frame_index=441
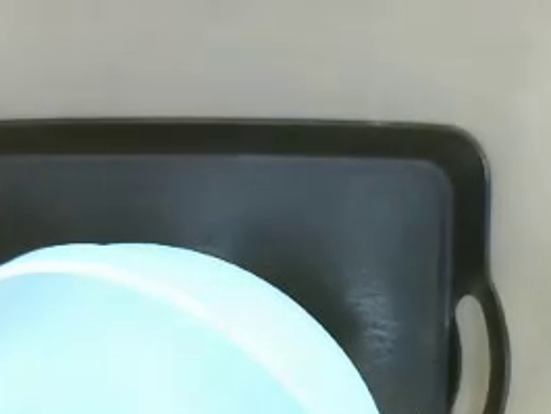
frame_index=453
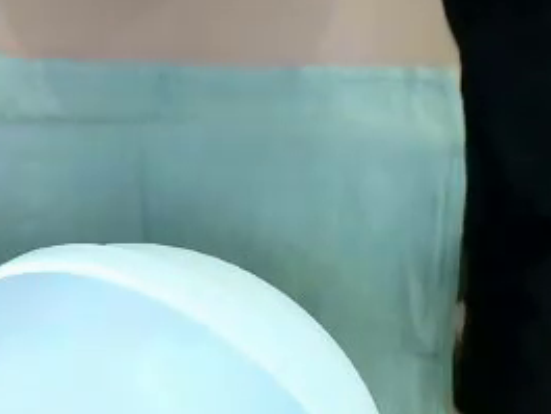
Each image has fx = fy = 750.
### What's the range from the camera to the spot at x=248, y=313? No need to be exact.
roughly 0.12m

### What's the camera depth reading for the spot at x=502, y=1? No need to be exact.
roughly 0.26m

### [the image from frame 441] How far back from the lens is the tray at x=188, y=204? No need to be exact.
roughly 0.46m

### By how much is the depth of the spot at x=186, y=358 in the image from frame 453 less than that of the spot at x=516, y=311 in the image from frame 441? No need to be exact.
0.29m

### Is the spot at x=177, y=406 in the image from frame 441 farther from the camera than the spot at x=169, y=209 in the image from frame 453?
nope

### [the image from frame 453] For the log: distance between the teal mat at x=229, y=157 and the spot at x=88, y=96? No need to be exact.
roughly 0.11m

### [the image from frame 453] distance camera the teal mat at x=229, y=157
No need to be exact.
roughly 0.47m

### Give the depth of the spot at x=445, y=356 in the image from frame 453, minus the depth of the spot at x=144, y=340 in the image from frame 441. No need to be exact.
0.30m

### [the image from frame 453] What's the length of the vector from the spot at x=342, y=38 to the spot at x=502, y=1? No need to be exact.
roughly 0.23m

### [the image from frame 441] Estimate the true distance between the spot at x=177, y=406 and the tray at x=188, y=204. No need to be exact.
roughly 0.31m

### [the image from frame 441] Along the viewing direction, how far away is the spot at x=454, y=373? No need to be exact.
roughly 0.45m

